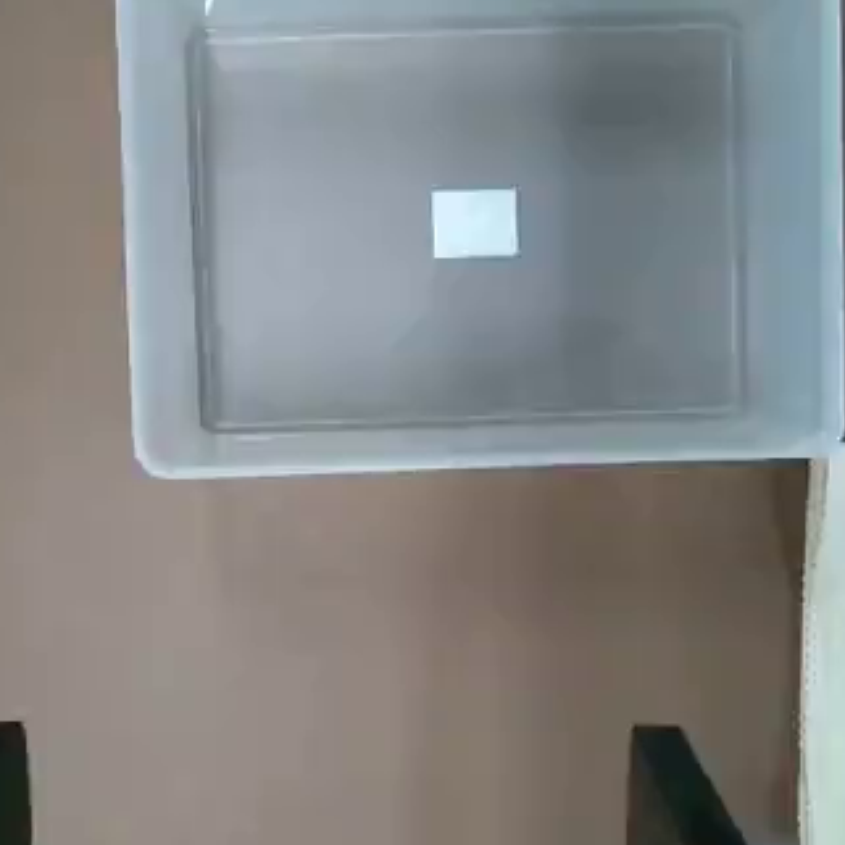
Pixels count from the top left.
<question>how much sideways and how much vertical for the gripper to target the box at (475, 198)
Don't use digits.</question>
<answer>Five centimetres right, eleven centimetres up.</answer>
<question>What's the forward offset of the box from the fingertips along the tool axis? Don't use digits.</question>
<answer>Forty-two centimetres.</answer>
